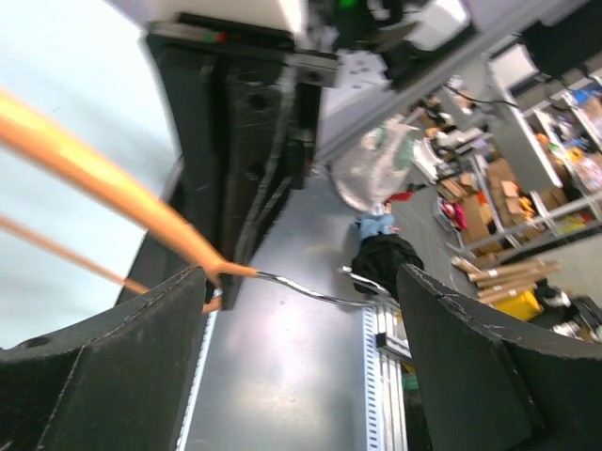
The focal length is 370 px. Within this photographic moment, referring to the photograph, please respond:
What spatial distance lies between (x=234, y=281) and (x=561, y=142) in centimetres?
481.9

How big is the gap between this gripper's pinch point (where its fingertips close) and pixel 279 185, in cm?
7.2

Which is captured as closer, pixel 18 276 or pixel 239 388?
pixel 18 276

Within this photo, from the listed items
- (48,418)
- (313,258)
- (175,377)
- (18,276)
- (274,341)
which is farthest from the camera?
(313,258)

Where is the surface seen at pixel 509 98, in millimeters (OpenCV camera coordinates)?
(464, -295, 824)

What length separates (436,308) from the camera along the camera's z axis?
0.104 m

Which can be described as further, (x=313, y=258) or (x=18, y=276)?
(x=313, y=258)

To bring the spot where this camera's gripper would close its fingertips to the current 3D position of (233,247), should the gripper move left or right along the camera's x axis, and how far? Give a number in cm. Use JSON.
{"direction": "left", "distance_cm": 3.3}

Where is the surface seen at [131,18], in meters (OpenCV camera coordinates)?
(-0.307, -0.374, 0.646)

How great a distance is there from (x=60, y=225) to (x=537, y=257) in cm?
471.6

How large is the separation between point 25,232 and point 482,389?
45.9 cm

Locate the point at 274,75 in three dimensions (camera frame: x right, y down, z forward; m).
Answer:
(-0.011, -0.057, 0.137)

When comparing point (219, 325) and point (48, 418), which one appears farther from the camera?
point (219, 325)

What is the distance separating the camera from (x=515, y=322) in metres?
0.087

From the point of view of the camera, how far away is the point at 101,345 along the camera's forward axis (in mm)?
73

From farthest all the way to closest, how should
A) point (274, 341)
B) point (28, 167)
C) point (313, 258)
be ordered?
point (313, 258)
point (274, 341)
point (28, 167)

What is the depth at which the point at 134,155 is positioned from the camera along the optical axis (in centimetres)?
53.0

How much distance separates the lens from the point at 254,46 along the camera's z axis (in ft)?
0.454

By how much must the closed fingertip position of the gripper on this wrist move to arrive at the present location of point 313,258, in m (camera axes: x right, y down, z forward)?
(0.021, 0.043, 0.583)

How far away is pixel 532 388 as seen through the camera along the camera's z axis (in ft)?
0.201

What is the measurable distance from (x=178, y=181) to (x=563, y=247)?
14.896 ft

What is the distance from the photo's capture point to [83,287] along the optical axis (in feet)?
1.338

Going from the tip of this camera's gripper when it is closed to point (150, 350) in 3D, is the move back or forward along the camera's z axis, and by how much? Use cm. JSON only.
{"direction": "back", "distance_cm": 5.3}

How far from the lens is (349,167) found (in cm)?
87.7

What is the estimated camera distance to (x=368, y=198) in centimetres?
92.2

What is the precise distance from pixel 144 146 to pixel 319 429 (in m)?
0.509

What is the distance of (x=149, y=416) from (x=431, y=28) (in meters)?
0.428
